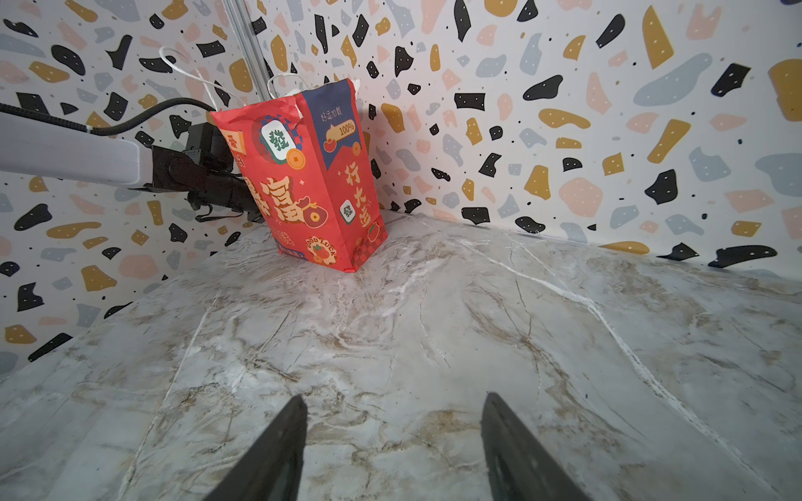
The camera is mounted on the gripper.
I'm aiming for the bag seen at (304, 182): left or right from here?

That's left.

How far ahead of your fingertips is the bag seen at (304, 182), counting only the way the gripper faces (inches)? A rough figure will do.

Around 13 inches forward.

